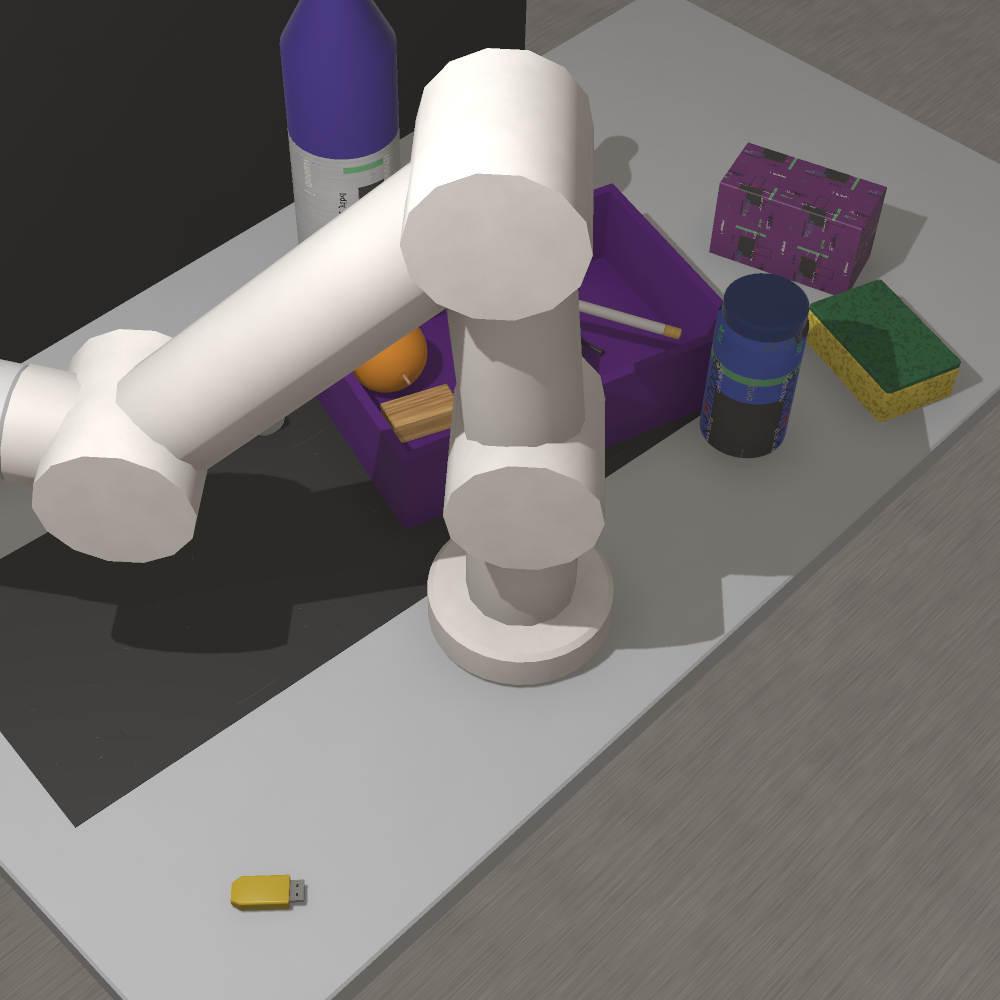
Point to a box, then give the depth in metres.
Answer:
(796, 219), 1.369 metres

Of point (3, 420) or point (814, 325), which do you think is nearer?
point (3, 420)

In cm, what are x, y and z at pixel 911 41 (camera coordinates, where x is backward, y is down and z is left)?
(-271.4, -76.2, -68.3)

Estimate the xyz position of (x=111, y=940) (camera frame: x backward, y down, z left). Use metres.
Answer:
(-1.007, 0.271, 0.239)

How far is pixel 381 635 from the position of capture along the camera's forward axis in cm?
116.2

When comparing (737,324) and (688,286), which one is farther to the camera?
(688,286)

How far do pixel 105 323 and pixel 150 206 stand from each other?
30.2 centimetres

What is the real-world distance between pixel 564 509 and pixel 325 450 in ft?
1.069

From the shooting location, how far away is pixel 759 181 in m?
1.382

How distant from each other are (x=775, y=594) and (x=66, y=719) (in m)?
0.510

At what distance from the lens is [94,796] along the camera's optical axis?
3.515ft

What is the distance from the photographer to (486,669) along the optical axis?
112.4cm

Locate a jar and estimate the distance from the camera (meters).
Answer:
(754, 365), 1.197 meters

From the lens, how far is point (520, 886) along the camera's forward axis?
169.5 cm

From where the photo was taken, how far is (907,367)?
4.245 feet

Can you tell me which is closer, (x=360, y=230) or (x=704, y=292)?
(x=360, y=230)

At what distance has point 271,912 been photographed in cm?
102.1

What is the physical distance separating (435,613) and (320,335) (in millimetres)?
284

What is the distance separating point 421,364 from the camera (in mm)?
1289
